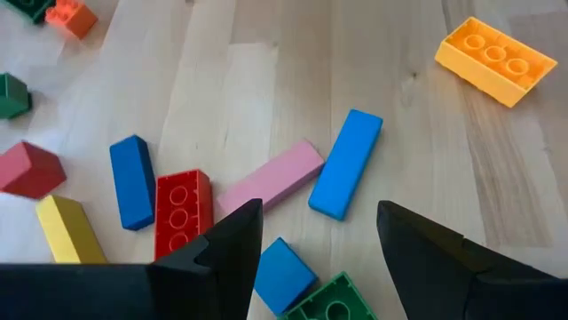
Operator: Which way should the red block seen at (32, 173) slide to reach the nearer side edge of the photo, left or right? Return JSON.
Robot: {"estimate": "left"}
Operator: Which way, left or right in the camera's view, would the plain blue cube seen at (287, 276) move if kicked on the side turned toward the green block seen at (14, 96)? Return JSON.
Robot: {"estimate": "right"}
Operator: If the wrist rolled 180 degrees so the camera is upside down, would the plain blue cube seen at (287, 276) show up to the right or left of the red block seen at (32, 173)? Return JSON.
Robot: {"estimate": "left"}
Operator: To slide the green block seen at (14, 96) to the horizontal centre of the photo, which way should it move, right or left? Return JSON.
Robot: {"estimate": "right"}
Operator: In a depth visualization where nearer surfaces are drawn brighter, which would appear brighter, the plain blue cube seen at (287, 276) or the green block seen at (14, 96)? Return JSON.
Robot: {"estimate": "the plain blue cube"}
